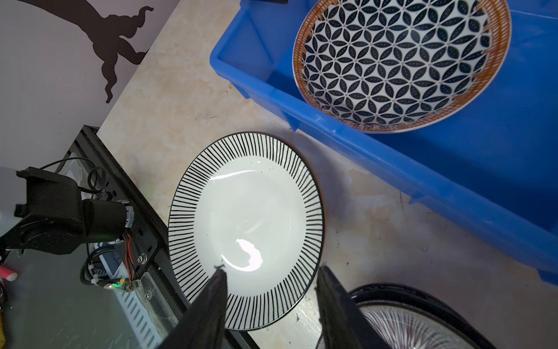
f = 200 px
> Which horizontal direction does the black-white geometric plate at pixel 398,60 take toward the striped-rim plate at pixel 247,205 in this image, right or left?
left
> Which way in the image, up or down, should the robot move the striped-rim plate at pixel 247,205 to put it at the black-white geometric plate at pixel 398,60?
up
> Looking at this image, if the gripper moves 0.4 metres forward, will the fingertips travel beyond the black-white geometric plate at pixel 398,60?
yes
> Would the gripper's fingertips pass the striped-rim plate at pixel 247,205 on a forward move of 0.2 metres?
yes
